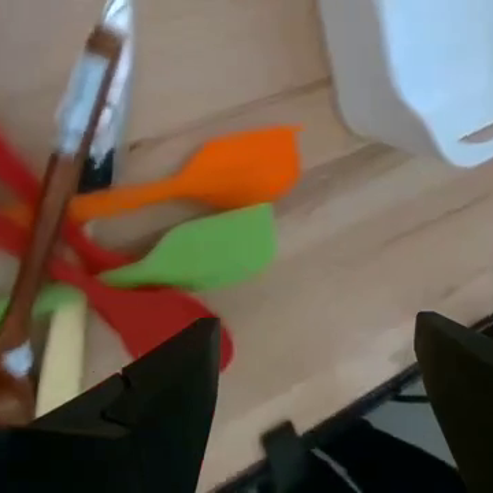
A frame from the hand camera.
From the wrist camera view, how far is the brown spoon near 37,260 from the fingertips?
136 mm
